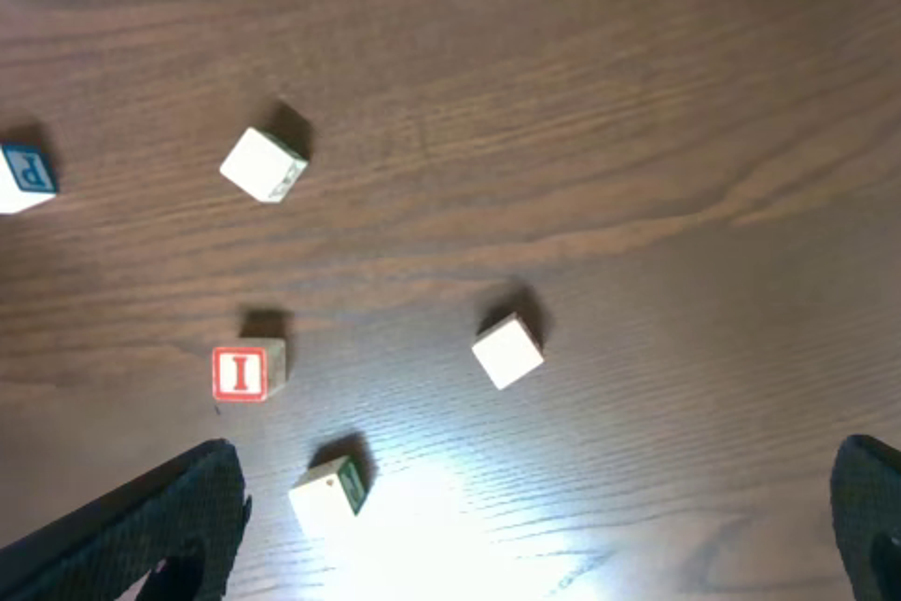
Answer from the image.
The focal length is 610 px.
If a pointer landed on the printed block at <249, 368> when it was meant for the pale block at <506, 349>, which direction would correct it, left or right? Right.
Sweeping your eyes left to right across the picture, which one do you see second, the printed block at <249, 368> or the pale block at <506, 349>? The pale block.
